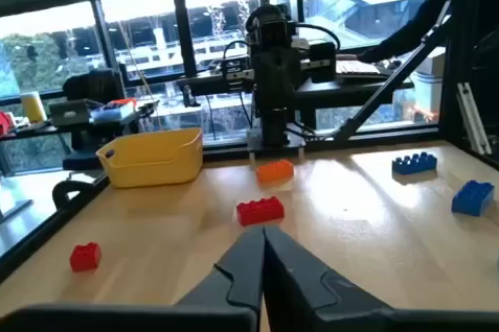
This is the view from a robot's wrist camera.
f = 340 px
**How far ahead, along the approach direction, is the small red block located at (x=259, y=211) from the gripper fingers?
Options: 35 centimetres | 58 centimetres**
35 centimetres

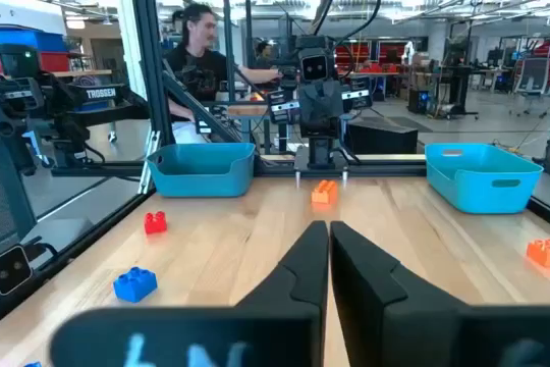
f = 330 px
**How far ahead, along the approach direction, is the small orange block located at (x=548, y=253) from the gripper fingers?
Options: 17 centimetres | 27 centimetres | 43 centimetres**
27 centimetres

